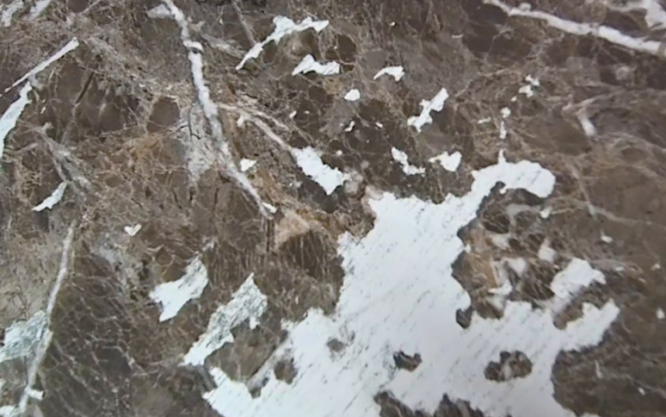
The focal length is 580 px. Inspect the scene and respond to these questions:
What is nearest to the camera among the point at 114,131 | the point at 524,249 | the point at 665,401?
the point at 665,401

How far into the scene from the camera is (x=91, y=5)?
30.7 cm

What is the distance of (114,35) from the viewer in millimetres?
294

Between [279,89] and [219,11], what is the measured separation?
2.30 inches

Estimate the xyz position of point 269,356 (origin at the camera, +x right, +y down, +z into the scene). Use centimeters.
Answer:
(-2.1, 4.7, 20.9)

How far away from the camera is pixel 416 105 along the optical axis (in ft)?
0.755

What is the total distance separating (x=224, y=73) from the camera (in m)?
0.264

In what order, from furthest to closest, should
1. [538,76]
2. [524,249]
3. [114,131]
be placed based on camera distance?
[114,131], [538,76], [524,249]

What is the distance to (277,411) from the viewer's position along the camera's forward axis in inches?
7.91

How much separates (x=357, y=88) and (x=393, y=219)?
59 mm

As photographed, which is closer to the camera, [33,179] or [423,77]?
[423,77]

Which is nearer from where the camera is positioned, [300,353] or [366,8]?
[300,353]

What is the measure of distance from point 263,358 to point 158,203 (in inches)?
3.12

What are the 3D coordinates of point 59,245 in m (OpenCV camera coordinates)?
(-0.112, 0.013, 0.253)

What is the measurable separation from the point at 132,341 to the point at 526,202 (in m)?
0.153

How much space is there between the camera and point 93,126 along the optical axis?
10.77 inches

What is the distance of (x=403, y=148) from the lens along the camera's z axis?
0.224 m

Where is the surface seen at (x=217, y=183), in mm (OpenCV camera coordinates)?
(-46, -10, 242)

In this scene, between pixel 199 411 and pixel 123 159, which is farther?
pixel 123 159

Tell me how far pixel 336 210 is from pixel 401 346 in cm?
5.4

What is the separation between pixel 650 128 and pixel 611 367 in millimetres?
82

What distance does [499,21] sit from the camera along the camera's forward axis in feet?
0.769

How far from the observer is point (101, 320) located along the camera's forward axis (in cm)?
23.4
